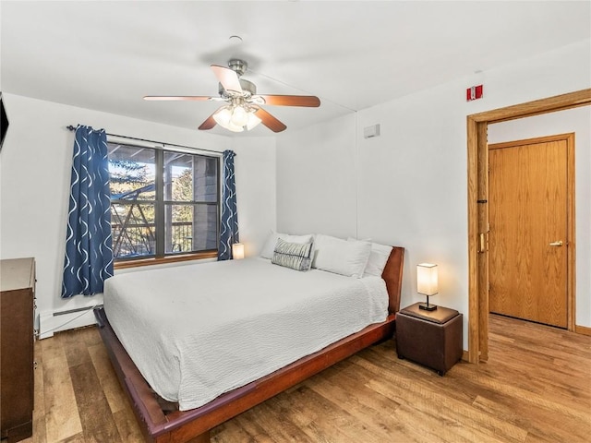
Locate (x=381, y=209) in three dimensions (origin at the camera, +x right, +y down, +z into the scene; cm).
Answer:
(98, -14, 334)

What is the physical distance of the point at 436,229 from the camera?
2.90m

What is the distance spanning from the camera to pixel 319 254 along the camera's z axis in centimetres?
334

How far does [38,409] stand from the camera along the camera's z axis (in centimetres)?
203

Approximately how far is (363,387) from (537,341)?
2095 mm

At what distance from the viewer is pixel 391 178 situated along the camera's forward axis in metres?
3.26

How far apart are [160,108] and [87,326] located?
105 inches

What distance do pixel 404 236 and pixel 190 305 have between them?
2.23m

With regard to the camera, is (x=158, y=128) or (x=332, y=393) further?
(x=158, y=128)

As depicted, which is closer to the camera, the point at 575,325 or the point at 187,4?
the point at 187,4

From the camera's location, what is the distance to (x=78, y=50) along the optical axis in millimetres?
2186

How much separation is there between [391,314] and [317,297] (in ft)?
3.68

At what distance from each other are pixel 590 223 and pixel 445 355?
7.55 ft

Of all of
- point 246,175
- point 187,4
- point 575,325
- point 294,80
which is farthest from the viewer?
point 246,175

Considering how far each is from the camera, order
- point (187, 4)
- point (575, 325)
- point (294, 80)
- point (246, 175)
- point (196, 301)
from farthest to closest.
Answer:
point (246, 175) → point (575, 325) → point (294, 80) → point (196, 301) → point (187, 4)

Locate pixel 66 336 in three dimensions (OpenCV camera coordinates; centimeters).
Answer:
(-247, 124, 320)

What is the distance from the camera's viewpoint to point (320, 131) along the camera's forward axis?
4059 mm

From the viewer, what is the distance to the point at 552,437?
68.5 inches

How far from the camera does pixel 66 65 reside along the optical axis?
7.90ft

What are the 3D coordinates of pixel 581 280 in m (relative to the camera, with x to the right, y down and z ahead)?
(3.07, 0.63, 3.18)

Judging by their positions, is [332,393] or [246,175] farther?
[246,175]

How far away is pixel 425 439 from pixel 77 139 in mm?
4173

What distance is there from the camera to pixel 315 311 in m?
2.29
